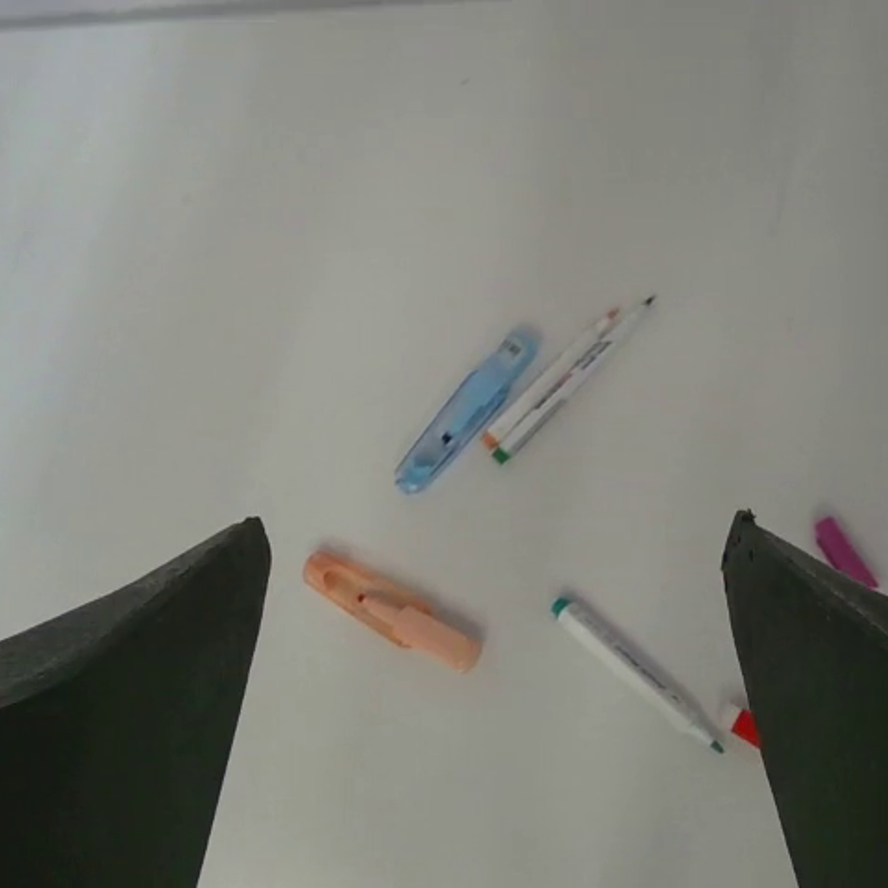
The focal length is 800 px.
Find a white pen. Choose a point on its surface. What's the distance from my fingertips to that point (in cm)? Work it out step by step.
Where the fingertips would meet: pixel (495, 534), depth ≈ 14.9 cm
White pen: pixel (587, 629), depth ≈ 42.4 cm
Forward = object depth - fingertip depth = 42.4 - 14.9 = 27.5 cm
Right of the fingertips ≈ 4.6 cm
Down from the fingertips ≈ 8.2 cm
Straight-line distance = √(forward² + right² + down²) = √(27.5² + 4.6² + 8.2²) = 29.1 cm
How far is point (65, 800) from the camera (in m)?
0.079
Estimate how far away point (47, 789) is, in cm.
7.6
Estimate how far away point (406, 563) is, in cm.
47.0
